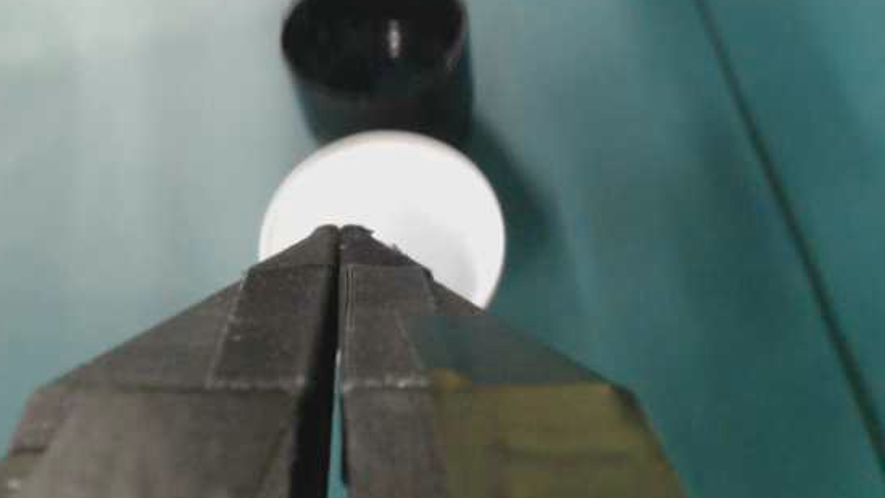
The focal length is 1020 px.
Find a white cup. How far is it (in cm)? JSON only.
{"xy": [386, 211], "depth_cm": 36.0}
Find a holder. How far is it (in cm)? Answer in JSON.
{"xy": [373, 44], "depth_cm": 42.2}
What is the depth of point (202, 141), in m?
0.439
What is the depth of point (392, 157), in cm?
34.5
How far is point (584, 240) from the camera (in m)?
0.390
